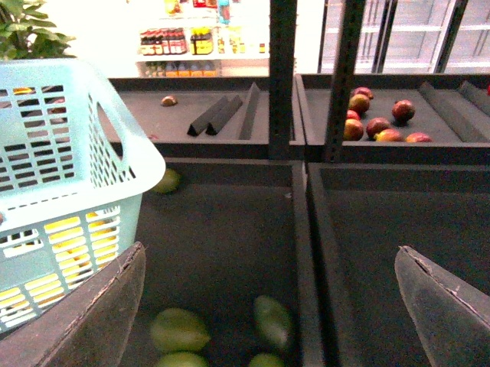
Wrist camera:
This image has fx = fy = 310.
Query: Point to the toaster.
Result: No toaster in view
Query: Locate the basket with one point.
Result: (x=69, y=152)
